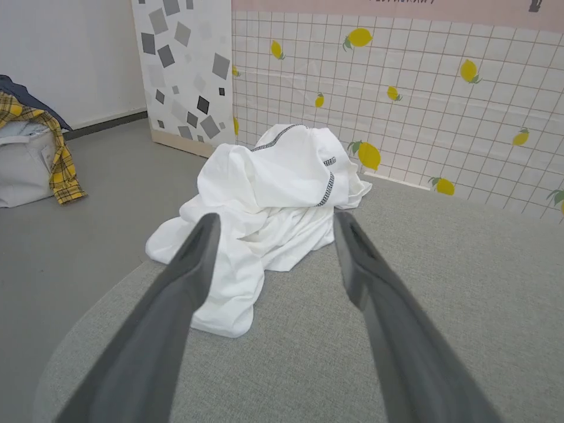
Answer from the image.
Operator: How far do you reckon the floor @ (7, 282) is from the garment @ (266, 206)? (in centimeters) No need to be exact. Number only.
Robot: 83
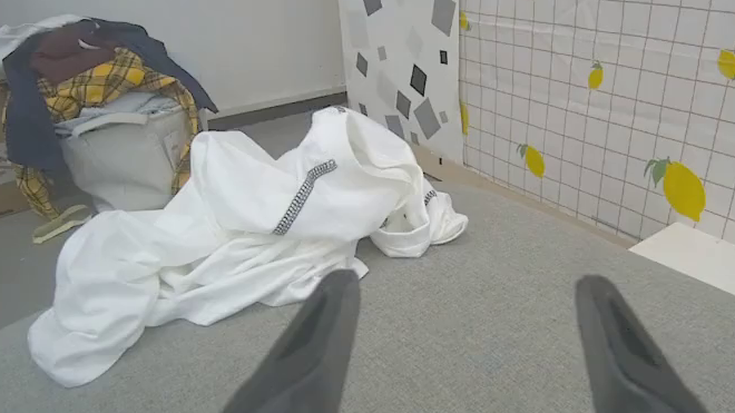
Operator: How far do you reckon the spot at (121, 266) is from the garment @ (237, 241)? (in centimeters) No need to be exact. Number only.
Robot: 8
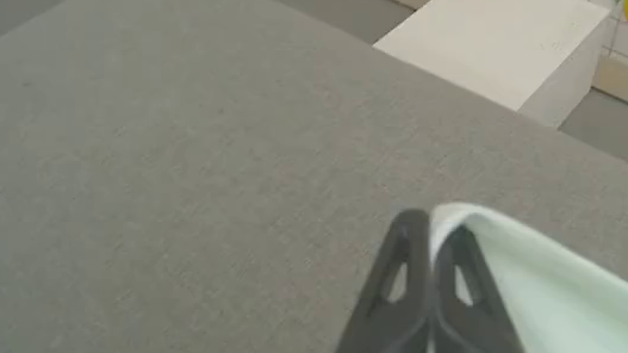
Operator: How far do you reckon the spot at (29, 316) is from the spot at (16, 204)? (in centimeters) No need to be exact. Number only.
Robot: 8
